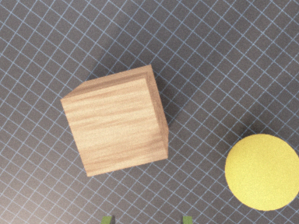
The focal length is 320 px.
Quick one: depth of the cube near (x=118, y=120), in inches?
roughly 6.2 inches

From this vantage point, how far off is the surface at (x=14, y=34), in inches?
roughly 7.5 inches

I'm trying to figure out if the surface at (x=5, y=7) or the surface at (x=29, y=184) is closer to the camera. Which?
the surface at (x=5, y=7)

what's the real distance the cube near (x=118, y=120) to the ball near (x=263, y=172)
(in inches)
roughly 3.1 inches

